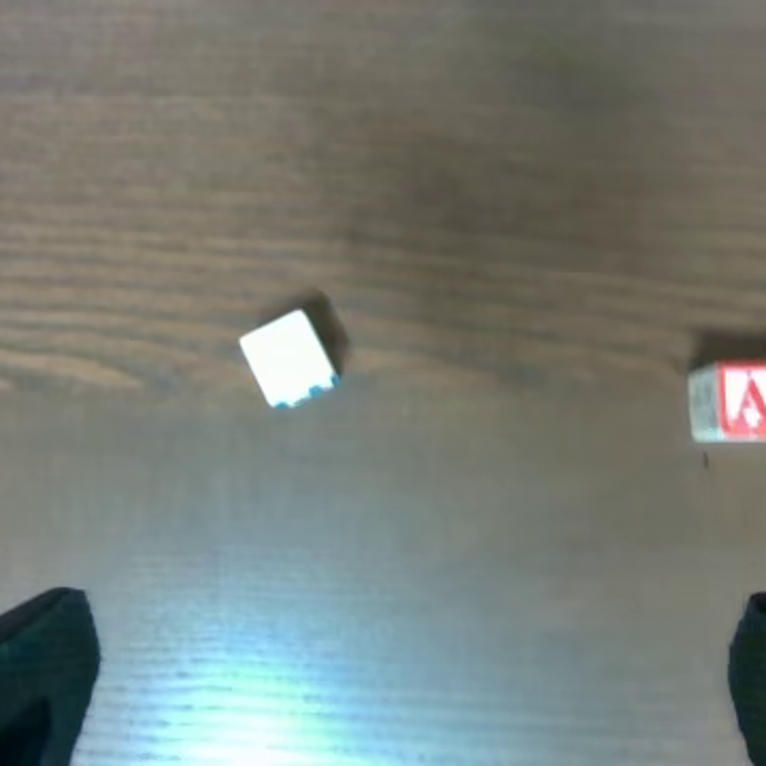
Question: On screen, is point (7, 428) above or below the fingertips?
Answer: In the image, point (7, 428) is above the fingertips.

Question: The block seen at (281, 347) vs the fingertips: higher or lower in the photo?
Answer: The block seen at (281, 347) is higher in the photo.

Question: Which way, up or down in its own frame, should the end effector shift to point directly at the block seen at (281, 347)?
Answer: It's down in the gripper's frame.

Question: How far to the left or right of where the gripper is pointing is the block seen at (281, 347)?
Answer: It's 0.052 m left.

